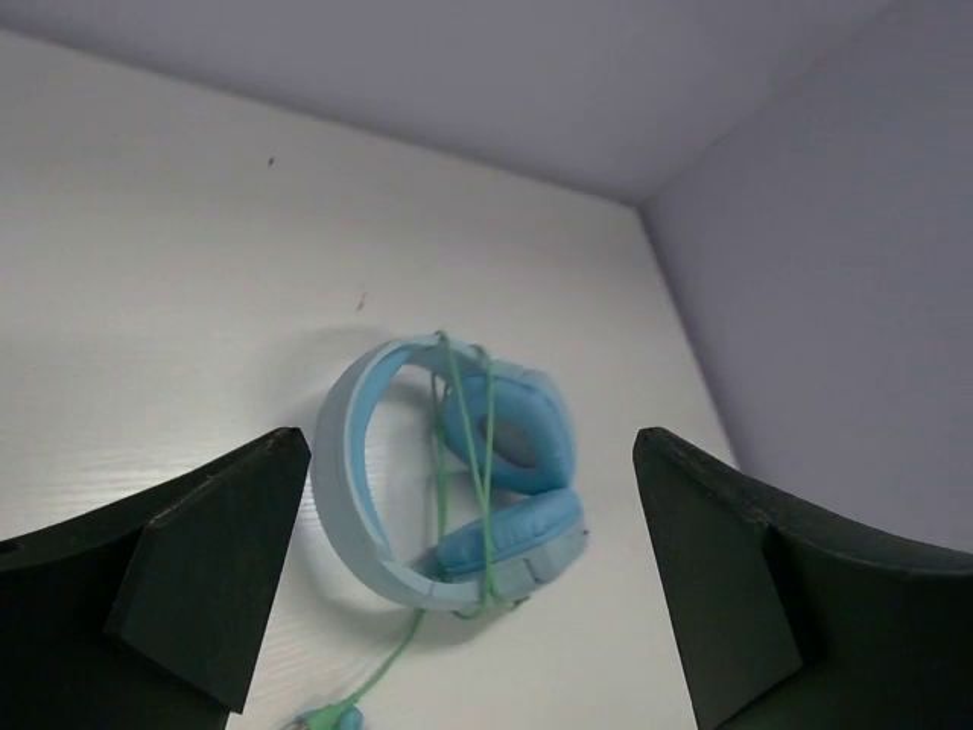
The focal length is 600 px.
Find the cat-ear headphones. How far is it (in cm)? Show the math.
Location: (502, 414)
Edge pixels: (422, 336), (466, 612)
Apparent size = √((466 − 422)² + (612 − 336)²) = 279 px
True size ≈ 17.7 cm
Distance from the camera = focal length × true size ÷ apparent size = 600 × 17.7 ÷ 279 = 38.1 cm
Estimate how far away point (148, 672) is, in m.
0.083
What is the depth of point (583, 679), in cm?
45.2
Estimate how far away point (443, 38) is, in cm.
50.4
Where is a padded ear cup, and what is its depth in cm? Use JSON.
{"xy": [535, 520], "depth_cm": 37.5}
